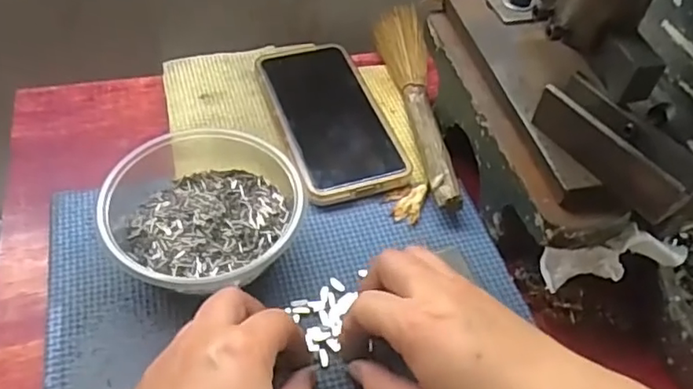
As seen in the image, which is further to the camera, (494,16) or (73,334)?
(494,16)

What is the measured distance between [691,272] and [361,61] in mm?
306

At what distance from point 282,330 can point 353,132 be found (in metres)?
0.19

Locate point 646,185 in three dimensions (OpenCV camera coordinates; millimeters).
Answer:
(152, -5, 305)

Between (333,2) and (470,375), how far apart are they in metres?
0.50

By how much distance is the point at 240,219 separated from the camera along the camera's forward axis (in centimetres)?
36.5

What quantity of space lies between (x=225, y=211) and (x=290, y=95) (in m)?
0.13

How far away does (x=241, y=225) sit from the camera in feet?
1.19

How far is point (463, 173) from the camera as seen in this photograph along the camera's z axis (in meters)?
0.43

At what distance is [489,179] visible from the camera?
1.281 feet

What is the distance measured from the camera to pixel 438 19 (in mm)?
447

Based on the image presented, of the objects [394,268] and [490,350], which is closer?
[490,350]

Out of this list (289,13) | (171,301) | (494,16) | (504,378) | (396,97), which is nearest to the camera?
(504,378)

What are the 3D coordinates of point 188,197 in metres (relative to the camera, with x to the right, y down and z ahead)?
(-0.100, 0.002, 0.381)

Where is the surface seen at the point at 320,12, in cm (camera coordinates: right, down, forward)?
(-2.8, -20.3, 66.7)

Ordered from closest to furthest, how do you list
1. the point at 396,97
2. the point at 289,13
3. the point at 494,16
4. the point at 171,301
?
the point at 171,301, the point at 494,16, the point at 396,97, the point at 289,13

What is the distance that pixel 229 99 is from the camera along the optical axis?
47.4 centimetres

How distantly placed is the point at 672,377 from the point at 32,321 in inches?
14.81

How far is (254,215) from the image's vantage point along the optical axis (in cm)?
36.6

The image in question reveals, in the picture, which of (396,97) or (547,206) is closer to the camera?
(547,206)

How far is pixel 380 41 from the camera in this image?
52.4cm

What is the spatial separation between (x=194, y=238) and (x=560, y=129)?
22.0 cm

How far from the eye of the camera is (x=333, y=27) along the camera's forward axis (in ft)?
2.21
